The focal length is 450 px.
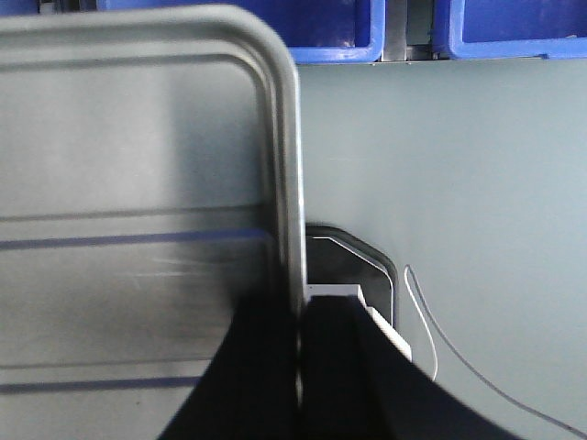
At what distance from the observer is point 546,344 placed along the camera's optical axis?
1.034 metres

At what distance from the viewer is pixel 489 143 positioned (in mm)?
893

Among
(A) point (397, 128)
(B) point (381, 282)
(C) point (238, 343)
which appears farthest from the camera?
(B) point (381, 282)

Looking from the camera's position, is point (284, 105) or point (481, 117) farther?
point (481, 117)

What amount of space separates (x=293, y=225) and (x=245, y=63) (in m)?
0.043

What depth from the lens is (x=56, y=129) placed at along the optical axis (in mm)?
110

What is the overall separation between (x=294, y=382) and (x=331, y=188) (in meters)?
0.874

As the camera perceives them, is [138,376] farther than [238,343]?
Yes

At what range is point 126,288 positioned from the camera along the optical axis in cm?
11.9

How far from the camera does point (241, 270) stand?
117 millimetres

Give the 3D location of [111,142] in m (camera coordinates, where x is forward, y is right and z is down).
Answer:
(0.110, -0.044, -0.015)

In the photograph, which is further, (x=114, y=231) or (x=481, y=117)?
(x=481, y=117)

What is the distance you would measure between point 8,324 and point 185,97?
0.258 feet

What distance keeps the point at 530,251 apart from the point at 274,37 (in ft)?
3.218

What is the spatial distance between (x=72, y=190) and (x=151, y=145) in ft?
0.077

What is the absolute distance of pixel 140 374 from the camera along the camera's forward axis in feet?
0.411

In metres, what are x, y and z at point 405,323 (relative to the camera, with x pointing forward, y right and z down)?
(1.318, 0.329, 0.346)

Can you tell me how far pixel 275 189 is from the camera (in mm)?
114

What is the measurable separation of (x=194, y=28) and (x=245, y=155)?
33mm

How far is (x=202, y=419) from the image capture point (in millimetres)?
71

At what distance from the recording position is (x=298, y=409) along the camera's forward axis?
0.081 m

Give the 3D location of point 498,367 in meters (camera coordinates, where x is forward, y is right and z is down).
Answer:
(0.961, 0.436, 0.345)

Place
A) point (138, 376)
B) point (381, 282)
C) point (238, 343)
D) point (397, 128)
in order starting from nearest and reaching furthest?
point (238, 343), point (138, 376), point (397, 128), point (381, 282)
